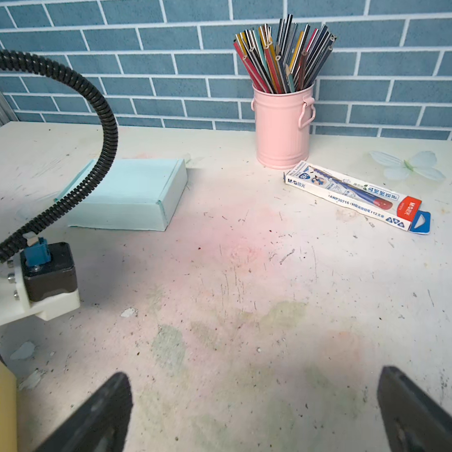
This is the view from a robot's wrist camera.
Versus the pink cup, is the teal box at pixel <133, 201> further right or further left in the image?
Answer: left
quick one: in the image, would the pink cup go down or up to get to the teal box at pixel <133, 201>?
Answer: down
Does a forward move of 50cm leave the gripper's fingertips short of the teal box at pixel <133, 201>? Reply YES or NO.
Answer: NO
